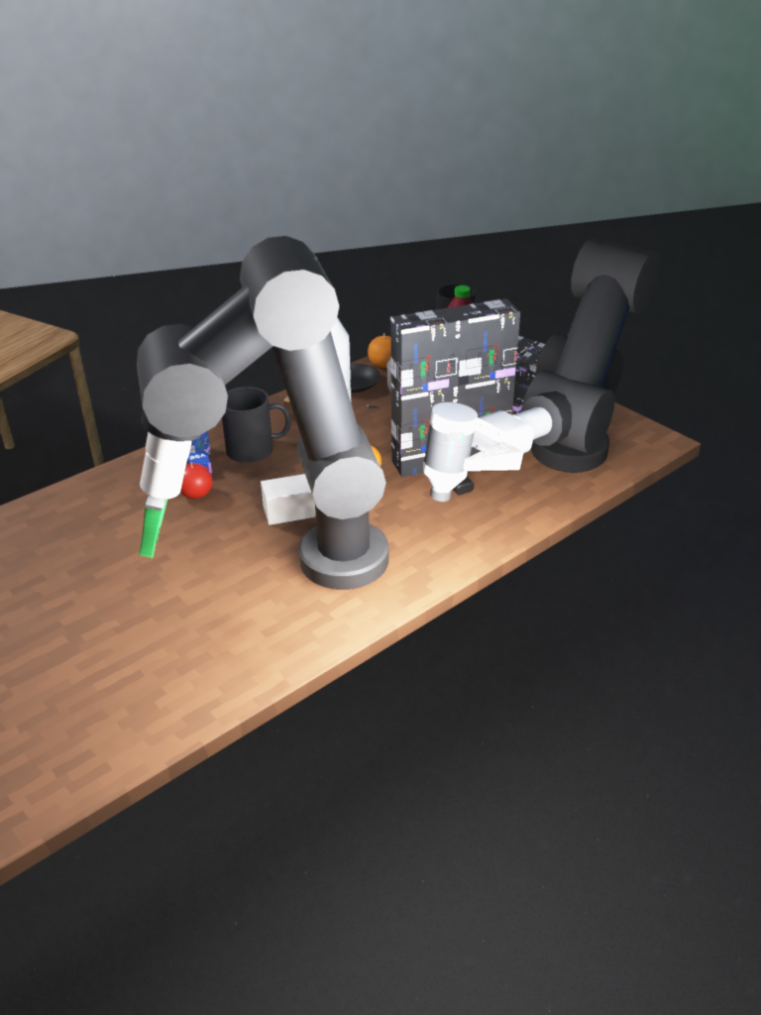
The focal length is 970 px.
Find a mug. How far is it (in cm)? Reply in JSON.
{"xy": [250, 425], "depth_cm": 169.9}
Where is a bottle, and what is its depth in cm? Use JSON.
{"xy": [448, 447], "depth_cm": 131.7}
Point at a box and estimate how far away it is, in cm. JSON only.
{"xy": [287, 500], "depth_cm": 157.5}
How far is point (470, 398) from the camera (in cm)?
165.0
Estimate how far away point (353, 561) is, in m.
1.463
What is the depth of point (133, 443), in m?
2.949
